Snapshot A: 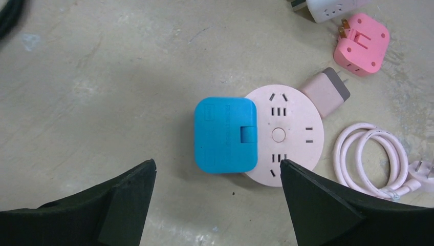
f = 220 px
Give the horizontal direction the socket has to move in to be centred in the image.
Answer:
left
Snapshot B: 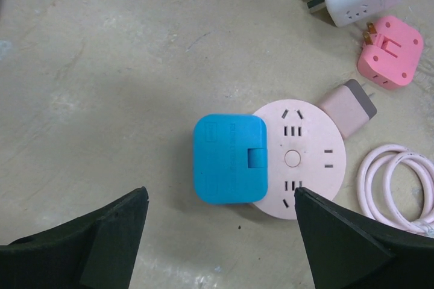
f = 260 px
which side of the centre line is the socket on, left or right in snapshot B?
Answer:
right
